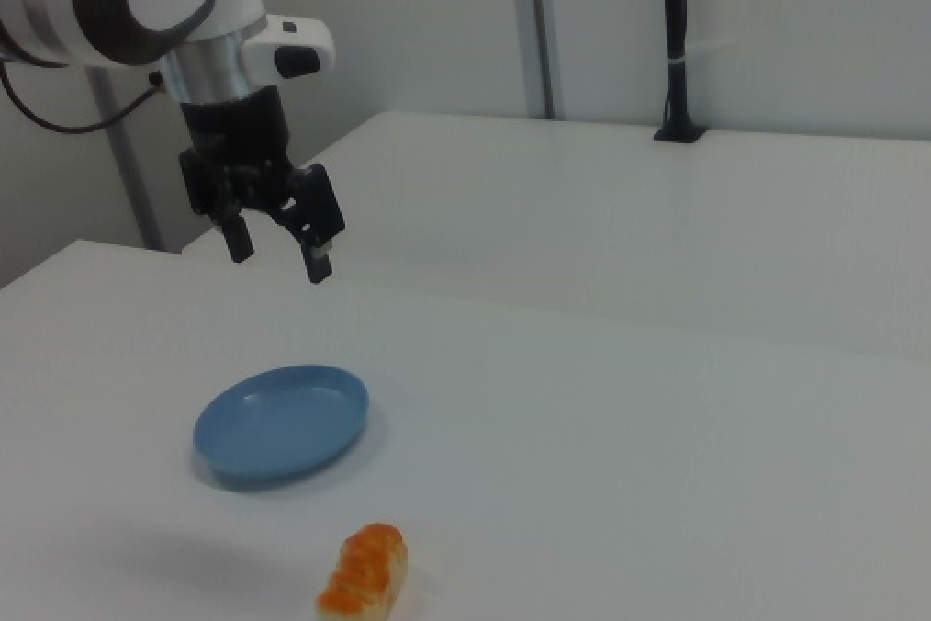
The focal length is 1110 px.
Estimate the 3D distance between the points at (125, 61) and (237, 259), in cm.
26.8
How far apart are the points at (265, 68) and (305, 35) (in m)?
0.041
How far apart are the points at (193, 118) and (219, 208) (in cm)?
10.2
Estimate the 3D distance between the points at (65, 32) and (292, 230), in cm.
24.4
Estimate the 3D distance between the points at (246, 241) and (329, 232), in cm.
12.3
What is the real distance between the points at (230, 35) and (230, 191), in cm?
14.4
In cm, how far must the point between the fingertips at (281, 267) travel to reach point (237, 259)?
4.5
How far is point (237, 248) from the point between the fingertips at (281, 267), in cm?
4.6
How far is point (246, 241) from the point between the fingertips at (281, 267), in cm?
4.6
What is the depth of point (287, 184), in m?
0.907
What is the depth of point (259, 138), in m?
0.865
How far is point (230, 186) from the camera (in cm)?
90.9
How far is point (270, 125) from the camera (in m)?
0.868
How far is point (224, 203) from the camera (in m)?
0.930
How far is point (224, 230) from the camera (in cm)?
96.4
